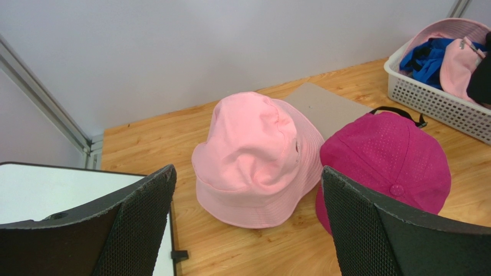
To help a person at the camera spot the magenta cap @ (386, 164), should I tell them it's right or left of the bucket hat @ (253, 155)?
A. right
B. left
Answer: A
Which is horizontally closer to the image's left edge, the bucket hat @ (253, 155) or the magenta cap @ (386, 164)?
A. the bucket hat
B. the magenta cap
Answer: A
